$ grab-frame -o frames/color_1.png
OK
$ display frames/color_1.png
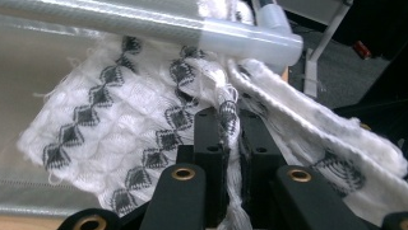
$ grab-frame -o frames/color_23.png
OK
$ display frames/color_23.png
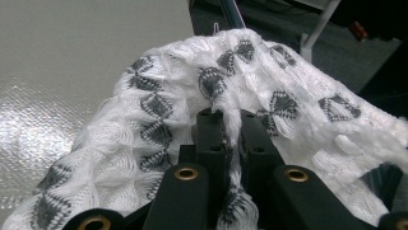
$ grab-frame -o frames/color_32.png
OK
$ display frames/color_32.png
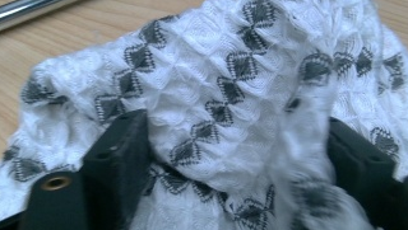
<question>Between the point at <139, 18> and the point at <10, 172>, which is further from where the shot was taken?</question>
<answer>the point at <139, 18></answer>
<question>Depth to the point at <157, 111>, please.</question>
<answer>0.10 m</answer>
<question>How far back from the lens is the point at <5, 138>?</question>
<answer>0.10 m</answer>
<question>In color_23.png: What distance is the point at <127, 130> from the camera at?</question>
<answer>0.11 m</answer>
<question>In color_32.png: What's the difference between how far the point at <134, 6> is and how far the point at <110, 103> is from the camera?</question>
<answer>0.06 m</answer>
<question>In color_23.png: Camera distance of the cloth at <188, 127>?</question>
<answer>0.12 m</answer>
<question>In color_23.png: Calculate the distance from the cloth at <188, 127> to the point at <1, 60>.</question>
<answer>0.35 m</answer>
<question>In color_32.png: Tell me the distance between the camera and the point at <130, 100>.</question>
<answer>0.10 m</answer>
